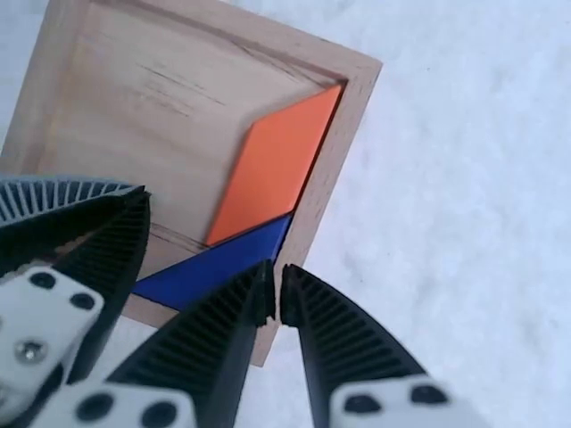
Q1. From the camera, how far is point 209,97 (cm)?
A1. 15.3 centimetres.

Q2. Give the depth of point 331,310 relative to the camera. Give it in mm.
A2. 105 millimetres, roughly.

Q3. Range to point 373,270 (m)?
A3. Its depth is about 0.159 metres.

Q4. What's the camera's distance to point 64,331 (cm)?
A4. The camera is 8.6 centimetres from point 64,331.

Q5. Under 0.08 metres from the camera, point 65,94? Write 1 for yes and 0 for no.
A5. 0

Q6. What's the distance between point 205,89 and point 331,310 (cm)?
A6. Straight line: 9.7 centimetres.

